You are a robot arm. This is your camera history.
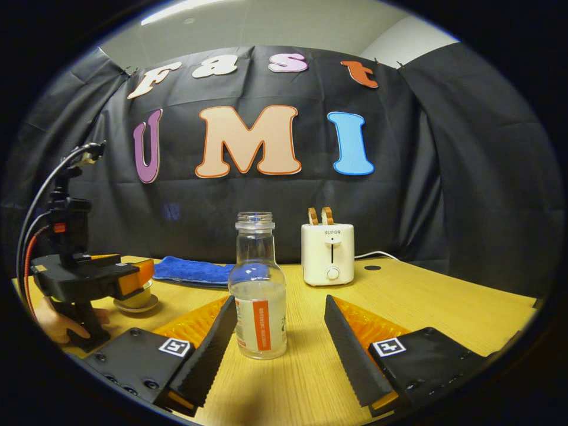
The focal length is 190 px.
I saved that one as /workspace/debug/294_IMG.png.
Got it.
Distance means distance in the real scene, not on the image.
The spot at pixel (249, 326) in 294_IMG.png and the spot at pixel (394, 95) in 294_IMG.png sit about 1140 mm from each other.
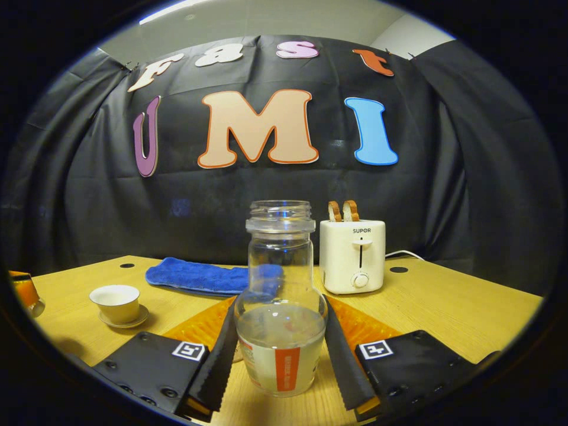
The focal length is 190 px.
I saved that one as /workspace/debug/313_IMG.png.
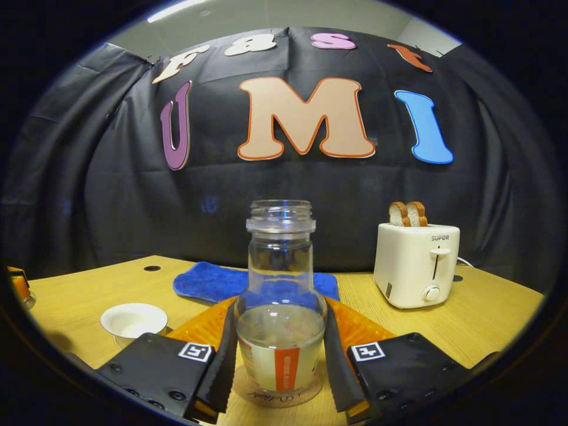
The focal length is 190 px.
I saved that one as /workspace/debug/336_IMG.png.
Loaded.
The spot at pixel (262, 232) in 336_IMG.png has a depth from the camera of 99 mm.
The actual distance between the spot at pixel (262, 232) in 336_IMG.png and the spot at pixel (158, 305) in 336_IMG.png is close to 355 mm.
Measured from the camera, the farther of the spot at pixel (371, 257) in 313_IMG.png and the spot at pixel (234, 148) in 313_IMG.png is the spot at pixel (234, 148) in 313_IMG.png.
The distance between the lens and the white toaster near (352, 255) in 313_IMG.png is 328 mm.
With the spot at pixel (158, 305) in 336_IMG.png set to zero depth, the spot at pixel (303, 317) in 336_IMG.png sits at -181 mm.
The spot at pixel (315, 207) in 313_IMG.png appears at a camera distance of 550 mm.
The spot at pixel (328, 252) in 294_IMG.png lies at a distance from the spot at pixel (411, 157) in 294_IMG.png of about 641 mm.
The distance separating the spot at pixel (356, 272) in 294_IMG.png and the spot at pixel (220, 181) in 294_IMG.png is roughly 558 mm.
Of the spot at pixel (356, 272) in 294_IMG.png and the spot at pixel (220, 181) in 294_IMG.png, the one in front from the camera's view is the spot at pixel (356, 272) in 294_IMG.png.
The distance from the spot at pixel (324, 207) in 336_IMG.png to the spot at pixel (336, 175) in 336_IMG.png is 101 mm.
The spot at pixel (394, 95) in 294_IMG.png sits 670 mm from the camera.
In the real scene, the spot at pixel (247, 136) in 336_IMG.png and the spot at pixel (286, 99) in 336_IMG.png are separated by 175 mm, point to point.
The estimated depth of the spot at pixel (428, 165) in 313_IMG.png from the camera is 535 mm.
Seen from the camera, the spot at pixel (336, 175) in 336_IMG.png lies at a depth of 467 mm.
